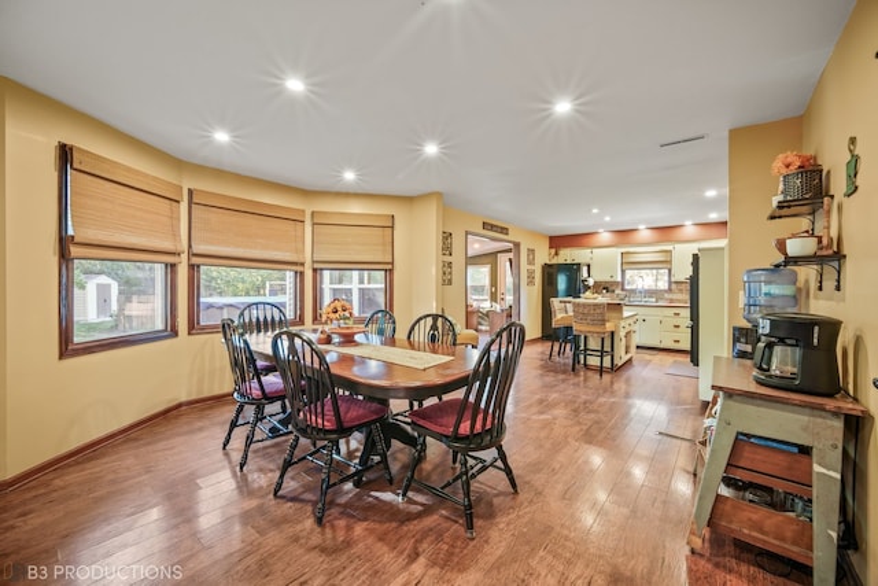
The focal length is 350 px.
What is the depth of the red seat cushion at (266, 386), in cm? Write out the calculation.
Opposite edges: (248, 387), (284, 387)
Actual span ≈ 25.5 cm
Span in pixels = 284 - 248 = 36 px
Distance from the camera = focal length * actual span / span in pixels = 350 * 25.5 / 36 = 247.9 cm
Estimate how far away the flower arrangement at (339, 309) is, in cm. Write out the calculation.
Opposite edges: (321, 314), (353, 314)
Actual span ≈ 28.0 cm
Span in pixels = 353 - 321 = 32 px
Distance from the camera = focal length * actual span / span in pixels = 350 * 28.0 / 32 = 306.2 cm
